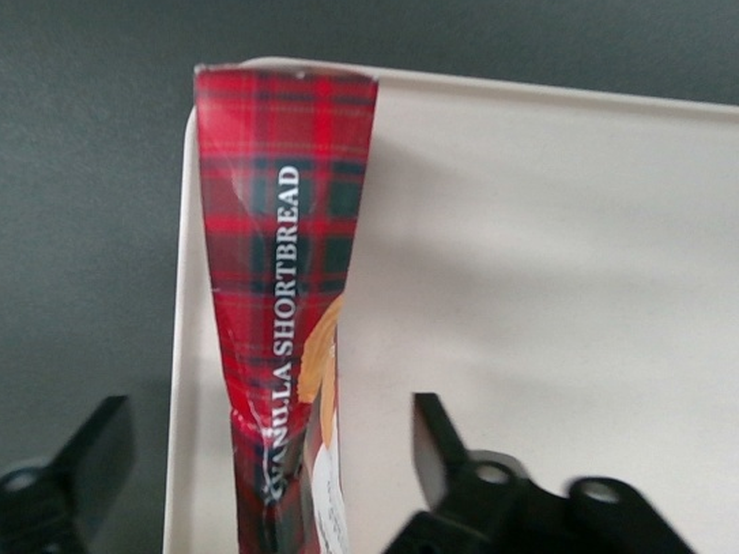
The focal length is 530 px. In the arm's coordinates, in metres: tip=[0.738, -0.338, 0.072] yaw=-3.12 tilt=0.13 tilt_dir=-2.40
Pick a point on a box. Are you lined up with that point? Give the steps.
Box: at (283, 255)
Spot straight below the gripper: (268, 403)
Error right in the picture ≈ 0.002 m
Error up in the picture ≈ 0.053 m
Picture right, in the arm's axes = (cos(yaw), sin(yaw)) = (cos(-3.12), sin(-3.12)) = (-1.000, -0.022)
Picture up, in the arm's axes = (-sin(yaw), cos(yaw)) = (0.022, -1.000)
Move = error right * picture right + error up * picture up = 0.002 * (-1.000, -0.022) + 0.053 * (0.022, -1.000) = (-0.001, -0.053) m
Target = tip + move = (0.738, -0.338) + (-0.001, -0.053) = (0.737, -0.391) m
Distance to move = sqrt((-0.001)^2 + (-0.053)^2) = 0.053 m
Lined up (within 0.02 m)? 0.053 >= 0.02, so no
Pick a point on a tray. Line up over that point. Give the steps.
Tray: at (547, 309)
Spot straight below the gripper: (268, 403)
Error right in the picture ≈ 0.127 m
Error up in the picture ≈ 0.011 m
Picture right, in the arm's axes = (cos(yaw), sin(yaw)) = (cos(-3.12), sin(-3.12)) = (-1.000, -0.022)
Picture up, in the arm's axes = (-sin(yaw), cos(yaw)) = (0.022, -1.000)
Move = error right * picture right + error up * picture up = 0.127 * (-1.000, -0.022) + 0.011 * (0.022, -1.000) = (-0.127, -0.014) m
Target = tip + move = (0.738, -0.338) + (-0.127, -0.014) = (0.611, -0.352) m
Distance to move = sqrt((-0.127)^2 + (-0.014)^2) = 0.128 m
Lined up already (within 0.02 m)? 0.128 >= 0.02, so no
